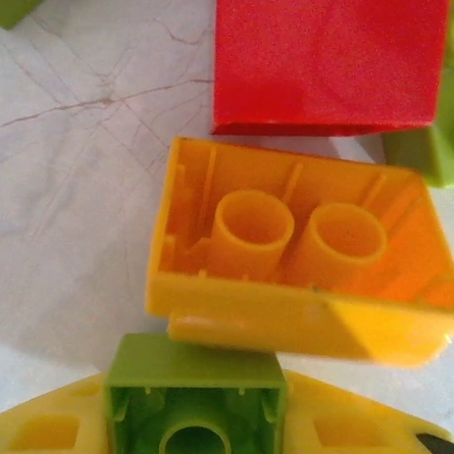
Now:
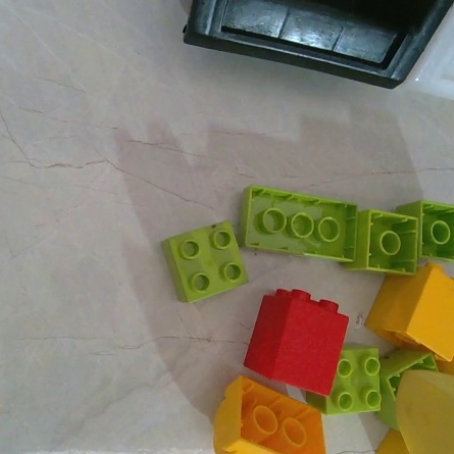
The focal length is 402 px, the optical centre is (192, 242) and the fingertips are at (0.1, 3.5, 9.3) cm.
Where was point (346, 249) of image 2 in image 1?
out of view
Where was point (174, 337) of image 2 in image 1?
[28, 117]
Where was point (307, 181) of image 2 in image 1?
out of view
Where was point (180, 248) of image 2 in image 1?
out of view
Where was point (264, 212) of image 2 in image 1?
out of view
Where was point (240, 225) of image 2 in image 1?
out of view
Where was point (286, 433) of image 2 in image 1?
[322, 239]
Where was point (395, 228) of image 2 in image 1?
out of view
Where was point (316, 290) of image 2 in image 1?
out of view
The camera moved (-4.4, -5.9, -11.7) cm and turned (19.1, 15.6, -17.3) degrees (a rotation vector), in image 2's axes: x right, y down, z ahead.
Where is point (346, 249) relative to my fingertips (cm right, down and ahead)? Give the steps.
Match in image 1: out of view, so can't triangulate
Estimated depth ≈ 21.5 cm
Right of the camera = (x − centre x) × depth / focal length = (346 − 192) × 21.5 / 402 = 8.2 cm
Down from the camera = (y − centre y) × depth / focal length = (249 − 242) × 21.5 / 402 = 0.4 cm
From the fingertips = (right, down, depth) − fingertips = (8.2, 0.4, 21.5) − (0.1, 3.5, 9.3) = (8.1, -3.1, 12.2) cm
Is that point where the fingertips would close? no
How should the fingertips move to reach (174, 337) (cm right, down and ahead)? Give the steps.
Match in image 1: (28, 117)
Lens distortion: small
With the camera's turn undone = (28, 117) rotated by (-19.1, -15.6, 17.3) degrees = (-70, 183)
Shift in x = -70 − 174 = -244 px
Pixels from centre = -70 − 192 = -262 px
Depth = (focal length × move right − pixels from centre × move ahead) / shift = (402 × (-4.4) − (-262) × (-11.7)) / (-244) = (-1768.8 − 3065.4) / (-244) = -4834.2 / (-244) = 19.8 cm
Right of the camera = (x − centre x) × depth / focal length = (174 − 192) × 19.8 / 402 = -0.9 cm
Down from the camera = (y − centre y) × depth / focal length = (337 − 242) × 19.8 / 402 = 4.7 cm
From the fingertips = (right, down, depth) − fingertips = (-0.9, 4.7, 19.8) − (0.1, 3.5, 9.3) = (-1.0, 1.2, 10.5) cm
Is that point where the fingertips would close? no
